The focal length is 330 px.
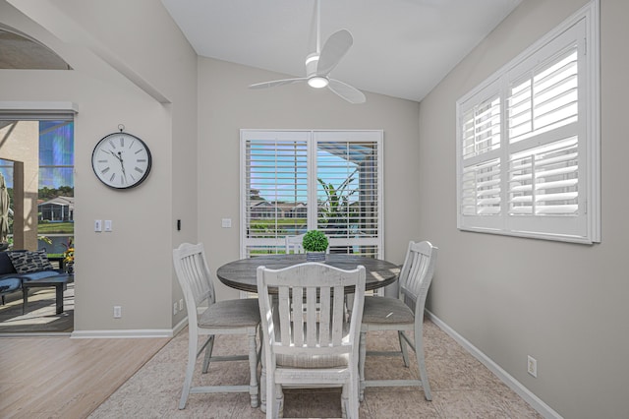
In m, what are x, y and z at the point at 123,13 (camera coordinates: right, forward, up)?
(-1.46, 2.53, 1.50)

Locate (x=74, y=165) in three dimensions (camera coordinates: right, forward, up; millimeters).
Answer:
(-2416, 3328, 440)

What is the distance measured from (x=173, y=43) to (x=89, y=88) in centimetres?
94

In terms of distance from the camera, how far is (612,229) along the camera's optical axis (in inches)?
62.3

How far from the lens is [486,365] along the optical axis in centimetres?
264

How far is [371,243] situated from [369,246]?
0.05m

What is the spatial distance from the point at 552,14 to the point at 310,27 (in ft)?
6.44

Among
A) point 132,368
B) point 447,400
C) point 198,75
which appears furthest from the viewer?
point 198,75

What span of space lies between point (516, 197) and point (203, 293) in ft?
7.69

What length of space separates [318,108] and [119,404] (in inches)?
139

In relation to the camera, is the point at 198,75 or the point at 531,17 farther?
the point at 198,75

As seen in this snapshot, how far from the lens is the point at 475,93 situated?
2.89m

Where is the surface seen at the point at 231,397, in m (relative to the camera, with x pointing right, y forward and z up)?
(-0.56, 2.24, -1.28)

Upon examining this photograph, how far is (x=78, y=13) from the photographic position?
2.05 meters

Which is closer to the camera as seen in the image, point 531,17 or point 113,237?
point 531,17

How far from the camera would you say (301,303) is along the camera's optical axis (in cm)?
158

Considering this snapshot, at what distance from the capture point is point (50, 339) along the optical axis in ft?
10.7

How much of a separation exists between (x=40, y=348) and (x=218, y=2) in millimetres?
3566

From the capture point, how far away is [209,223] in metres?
4.13

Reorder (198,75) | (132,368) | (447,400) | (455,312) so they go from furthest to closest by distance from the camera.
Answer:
(198,75) > (455,312) > (132,368) > (447,400)

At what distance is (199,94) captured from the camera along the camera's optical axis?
414cm

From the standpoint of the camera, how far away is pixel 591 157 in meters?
1.69

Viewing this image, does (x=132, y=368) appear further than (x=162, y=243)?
No
